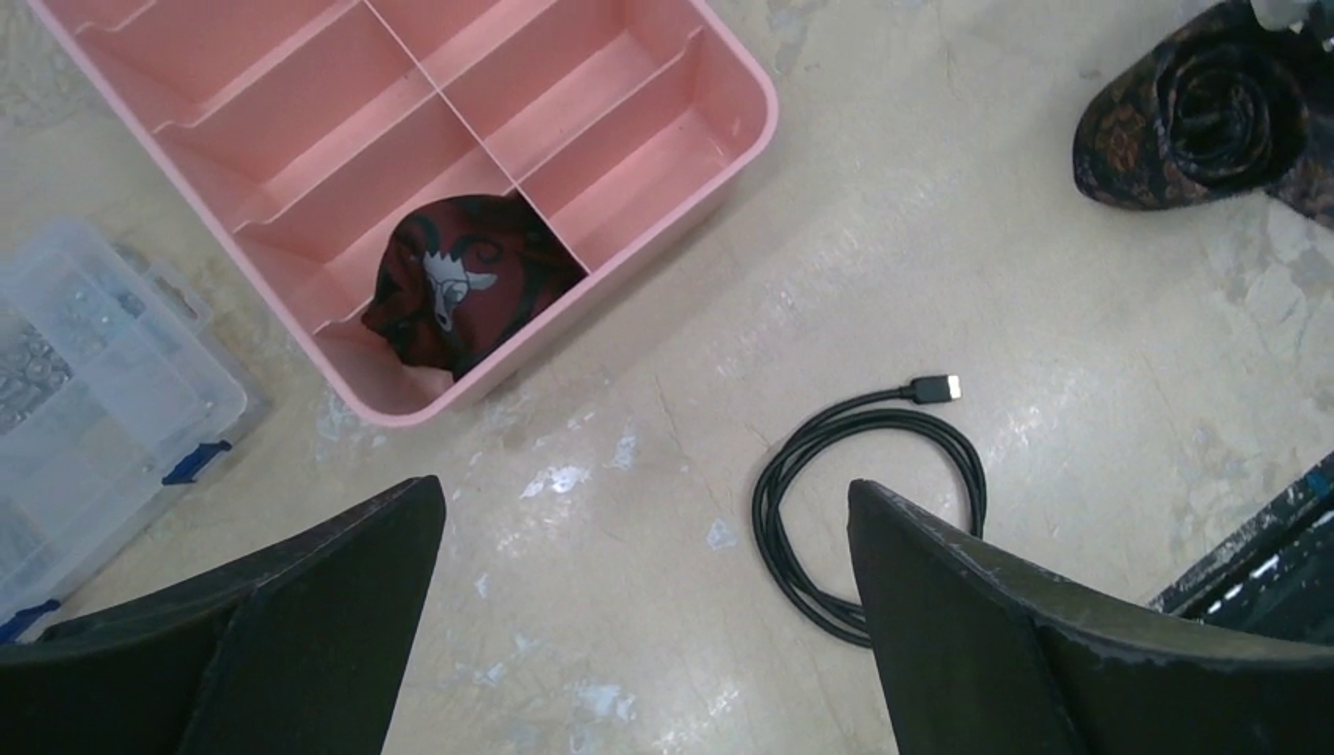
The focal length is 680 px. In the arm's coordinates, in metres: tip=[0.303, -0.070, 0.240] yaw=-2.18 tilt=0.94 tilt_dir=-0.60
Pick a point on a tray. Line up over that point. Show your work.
Tray: pixel (752, 120)
Going straight down, the gripper lands at: (667, 464)
Error right in the image ≈ 0.041 m
Error up in the image ≈ 0.166 m
Image right, in the arm's axes = (cos(yaw), sin(yaw)) = (cos(-2.18), sin(-2.18)) = (-0.572, -0.820)
Image up, in the arm's axes = (-sin(yaw), cos(yaw)) = (0.820, -0.572)
Move = error right × image right + error up × image up = 0.041 × (-0.572, -0.820) + 0.166 × (0.820, -0.572) = (0.113, -0.129) m
New position = tip + move = (0.303, -0.070) + (0.113, -0.129) = (0.416, -0.199) m
Length of the move = √(0.113² + (-0.129)²) = 0.171 m
Already lined up (within 0.02 m)? 0.171 ≥ 0.02, so no
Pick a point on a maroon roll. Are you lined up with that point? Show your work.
Maroon roll: pixel (456, 283)
Going straight down, the gripper lands at: (667, 464)
Error right in the image ≈ -0.090 m
Error up in the image ≈ 0.080 m
Image right, in the arm's axes = (cos(yaw), sin(yaw)) = (cos(-2.18), sin(-2.18)) = (-0.572, -0.820)
Image up, in the arm's axes = (-sin(yaw), cos(yaw)) = (0.820, -0.572)
Move = error right × image right + error up × image up = -0.090 × (-0.572, -0.820) + 0.080 × (0.820, -0.572) = (0.117, 0.028) m
New position = tip + move = (0.303, -0.070) + (0.117, 0.028) = (0.420, -0.042) m
Length of the move = √(0.117² + 0.028²) = 0.120 m
Lined up (within 0.02 m)? 0.120 ≥ 0.02, so no
